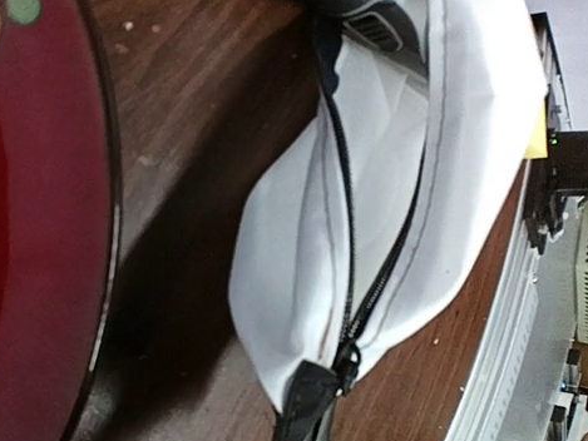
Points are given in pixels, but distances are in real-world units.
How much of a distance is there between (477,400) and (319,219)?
0.837 feet

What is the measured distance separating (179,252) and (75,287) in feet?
0.12

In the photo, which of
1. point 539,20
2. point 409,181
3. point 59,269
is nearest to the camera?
point 59,269

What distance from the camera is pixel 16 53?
6.3 centimetres

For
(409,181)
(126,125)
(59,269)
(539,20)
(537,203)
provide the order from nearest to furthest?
1. (59,269)
2. (126,125)
3. (409,181)
4. (537,203)
5. (539,20)

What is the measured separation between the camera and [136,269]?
0.10 metres

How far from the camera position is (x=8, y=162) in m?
0.07

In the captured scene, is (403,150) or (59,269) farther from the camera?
(403,150)

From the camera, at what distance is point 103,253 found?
7.1 centimetres

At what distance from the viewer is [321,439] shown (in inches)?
3.30

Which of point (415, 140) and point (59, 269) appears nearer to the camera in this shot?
point (59, 269)

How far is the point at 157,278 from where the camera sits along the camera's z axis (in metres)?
0.10

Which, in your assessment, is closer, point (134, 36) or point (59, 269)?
point (59, 269)

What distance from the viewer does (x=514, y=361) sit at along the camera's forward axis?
0.33m

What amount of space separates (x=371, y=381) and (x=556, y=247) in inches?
15.86

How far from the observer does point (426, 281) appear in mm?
97

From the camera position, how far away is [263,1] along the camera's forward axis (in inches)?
4.86

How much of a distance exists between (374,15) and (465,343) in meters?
0.21

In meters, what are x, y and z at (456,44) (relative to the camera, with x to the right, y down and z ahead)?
(0.044, -0.048, 0.102)

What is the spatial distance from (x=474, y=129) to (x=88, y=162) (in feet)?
0.29

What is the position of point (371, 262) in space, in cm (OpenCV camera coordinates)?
(1.9, 1.0, 9.9)

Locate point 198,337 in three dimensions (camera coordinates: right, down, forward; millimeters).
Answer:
(-26, 31, 109)

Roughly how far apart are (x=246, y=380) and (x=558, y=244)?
19.51 inches
